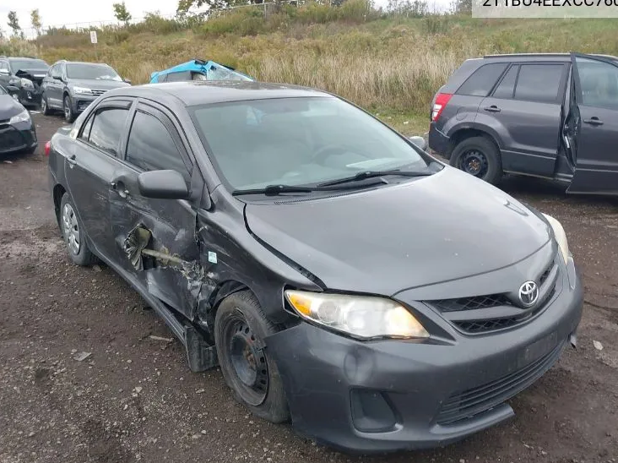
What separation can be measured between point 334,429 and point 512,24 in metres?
24.0

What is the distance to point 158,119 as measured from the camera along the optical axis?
3.60 m

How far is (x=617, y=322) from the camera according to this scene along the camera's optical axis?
379 cm

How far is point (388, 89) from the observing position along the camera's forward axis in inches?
545

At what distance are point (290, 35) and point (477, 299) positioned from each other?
29.6 m

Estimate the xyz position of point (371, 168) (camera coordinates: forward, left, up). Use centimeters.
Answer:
(346, -39, 39)

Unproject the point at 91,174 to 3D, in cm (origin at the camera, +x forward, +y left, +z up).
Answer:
(425, 166, 43)

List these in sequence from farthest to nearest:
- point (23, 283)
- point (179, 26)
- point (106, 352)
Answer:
point (179, 26)
point (23, 283)
point (106, 352)

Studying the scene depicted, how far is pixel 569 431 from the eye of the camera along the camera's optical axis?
271 centimetres

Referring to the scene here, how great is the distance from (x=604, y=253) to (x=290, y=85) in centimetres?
330

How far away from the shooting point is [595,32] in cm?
1861

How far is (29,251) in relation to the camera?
5509mm

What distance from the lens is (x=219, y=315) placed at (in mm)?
2929

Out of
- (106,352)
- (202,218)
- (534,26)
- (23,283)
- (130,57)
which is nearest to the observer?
(202,218)

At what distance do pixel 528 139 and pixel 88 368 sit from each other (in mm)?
5539

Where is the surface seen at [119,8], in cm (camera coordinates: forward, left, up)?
(4786, 1620, 1900)

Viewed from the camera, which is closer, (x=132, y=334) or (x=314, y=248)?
(x=314, y=248)

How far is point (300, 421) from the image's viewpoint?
2444 millimetres

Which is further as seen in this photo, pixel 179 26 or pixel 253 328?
pixel 179 26

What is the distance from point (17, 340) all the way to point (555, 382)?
11.3 feet

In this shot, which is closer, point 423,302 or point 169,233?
point 423,302

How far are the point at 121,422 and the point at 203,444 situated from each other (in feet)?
1.66

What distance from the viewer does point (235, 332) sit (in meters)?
2.87
